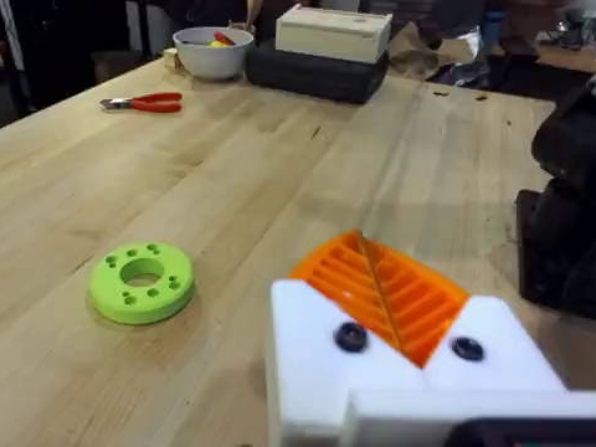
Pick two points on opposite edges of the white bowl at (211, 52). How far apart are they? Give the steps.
Real size ≈ 12.4 cm
Opposite edges: (178, 53), (246, 53)
Size in pixels = 246 − 178 = 68 px
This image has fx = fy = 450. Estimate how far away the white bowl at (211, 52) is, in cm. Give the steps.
Depth = focal length × real size / size in pixels = 450 × 12.4 / 68 = 82.1 cm
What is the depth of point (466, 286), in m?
0.422
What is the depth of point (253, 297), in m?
0.401
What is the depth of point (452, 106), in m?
0.802
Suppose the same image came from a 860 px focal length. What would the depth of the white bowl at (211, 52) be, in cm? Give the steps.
Depth = focal length × real size / size in pixels = 860 × 12.4 / 68 = 156.8 cm
